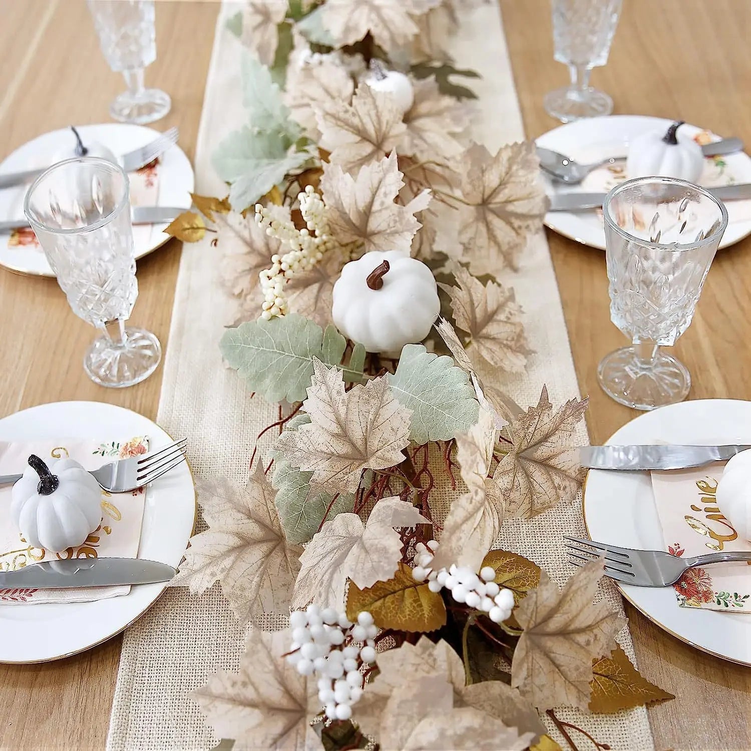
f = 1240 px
**Question:** From where the camera is, is the cream maple leaf at pixel (459, 696) the more distant one compared to the sage green leaf at pixel (282, 355)? Return JSON.
**Answer:** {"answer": false}

**Question:** Distance of the white berry cluster at pixel (296, 243) from camera < 200 cm? Return JSON.
**Answer:** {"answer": true}

**Question:** Pixel (742, 514) or pixel (247, 284): which one is farther away from the camera? Return JSON.
**Answer:** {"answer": "pixel (247, 284)"}

**Question:** What distance is there between the sage green leaf at pixel (282, 355) and the white pumpkin at pixel (385, 300)? Use centimetres. Return JSON.
**Answer:** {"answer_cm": 8.3}

**Question:** If you stretched a string from the cream maple leaf at pixel (459, 696) straight to pixel (247, 284), how long would it be? Use centimetres. Return JSON.
**Answer:** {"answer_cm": 40.1}

**Question:** How far from the white berry cluster at pixel (296, 243) is the crystal goblet at pixel (656, 281)? Use centimetres. Return JSON.
**Answer:** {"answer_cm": 26.6}

**Question:** What depth does the camera see the white pumpkin at pixel (385, 300) at? Use centimetres. Return JSON.
**Answer:** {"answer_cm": 88.1}

**Question:** The crystal goblet at pixel (656, 281) — depth? Use centimetres. Return JSON.
**Answer:** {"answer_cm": 87.7}

